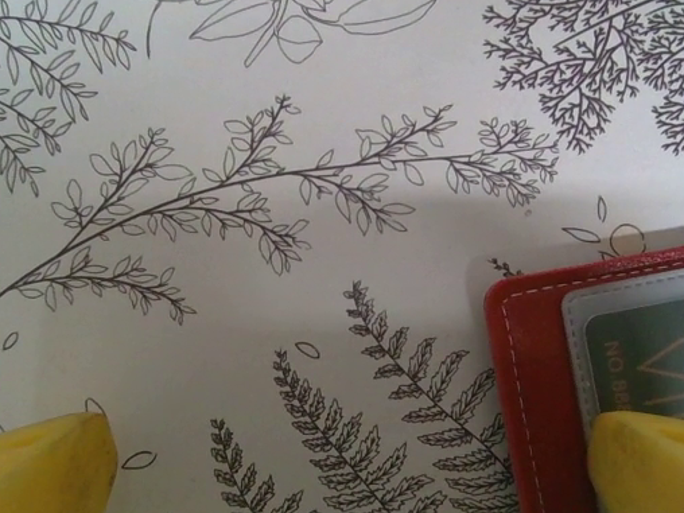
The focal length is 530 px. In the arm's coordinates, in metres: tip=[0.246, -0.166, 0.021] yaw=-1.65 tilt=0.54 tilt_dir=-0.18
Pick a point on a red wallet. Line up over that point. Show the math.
Red wallet: at (523, 304)
Spot straight below the gripper: (368, 421)
Error right in the image: about 0.028 m
Error up in the image: about 0.022 m
Image right, in the arm's axes = (cos(yaw), sin(yaw)) = (cos(-1.65), sin(-1.65)) = (-0.079, -0.997)
Image up, in the arm's axes = (-sin(yaw), cos(yaw)) = (0.997, -0.079)
Move = error right * image right + error up * image up = 0.028 * (-0.079, -0.997) + 0.022 * (0.997, -0.079) = (0.020, -0.030) m
Target = tip + move = (0.246, -0.166) + (0.020, -0.030) = (0.266, -0.196) m
Distance to move = sqrt(0.020^2 + (-0.030)^2) = 0.036 m
Already lined up (within 0.02 m)? 0.036 >= 0.02, so no
